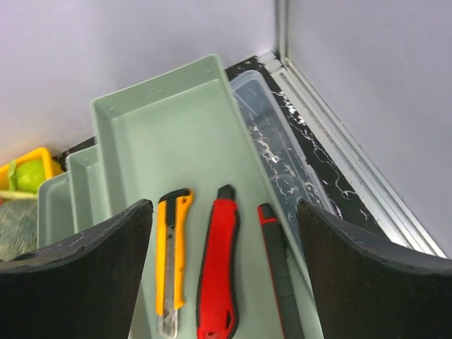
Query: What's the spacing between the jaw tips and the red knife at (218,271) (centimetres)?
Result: 13.3 centimetres
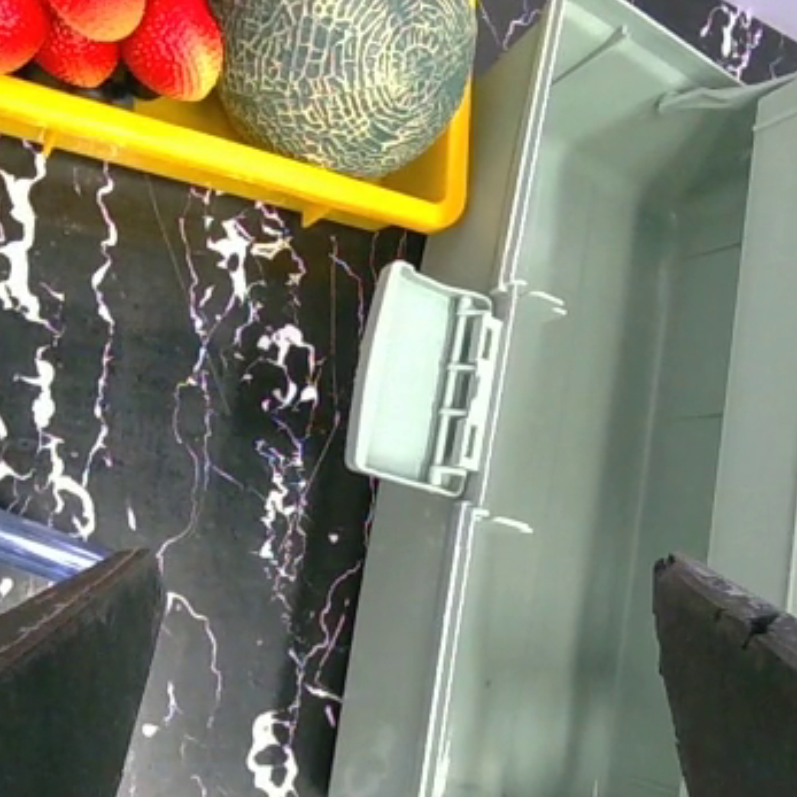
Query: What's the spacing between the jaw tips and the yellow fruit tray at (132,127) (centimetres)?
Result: 27.6 centimetres
